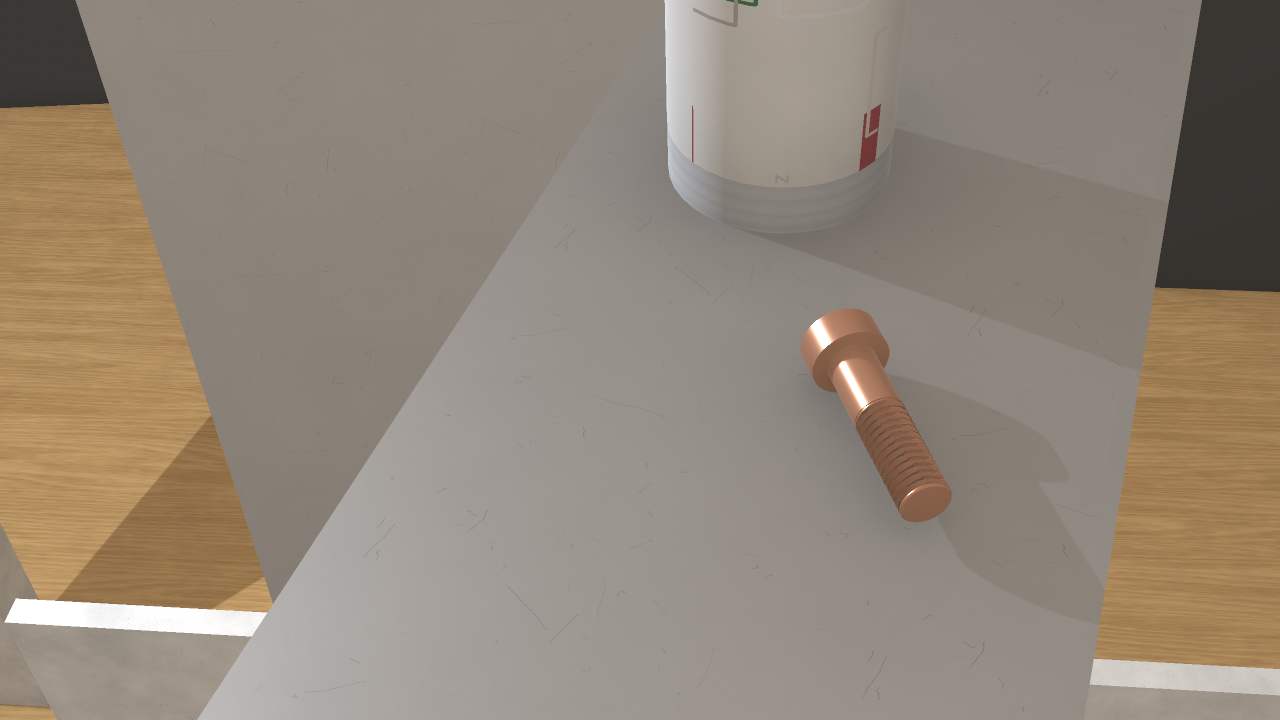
the bolt at (875, 409) observed depth - 12.6 inches
farther of pixel (64, 539) and pixel (834, 546) - Pixel (64, 539)
lens-to-pixel (108, 131) distance - 111.9 inches
deeper of pixel (50, 230) and pixel (703, 7) - Pixel (50, 230)
viewer distance to pixel (1142, 564) - 79.6 inches
depth reading for pixel (674, 420) - 13.4 inches
